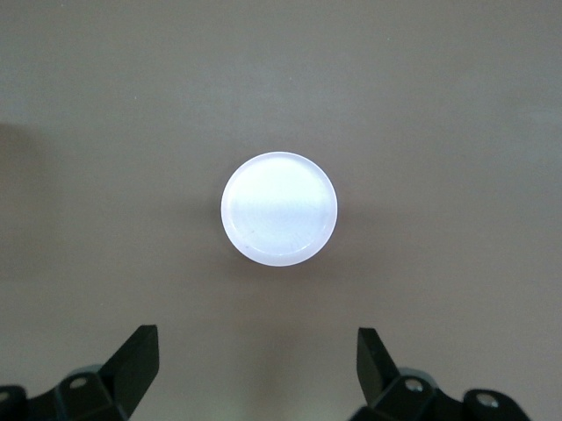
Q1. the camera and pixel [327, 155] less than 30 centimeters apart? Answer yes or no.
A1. No.

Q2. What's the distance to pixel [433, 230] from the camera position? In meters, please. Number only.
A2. 0.572

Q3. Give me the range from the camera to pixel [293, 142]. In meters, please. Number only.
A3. 0.542

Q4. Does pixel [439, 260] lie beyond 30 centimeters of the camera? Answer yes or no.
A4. Yes.

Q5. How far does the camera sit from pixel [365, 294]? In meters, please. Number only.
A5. 0.589

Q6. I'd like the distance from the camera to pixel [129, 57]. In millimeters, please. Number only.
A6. 514

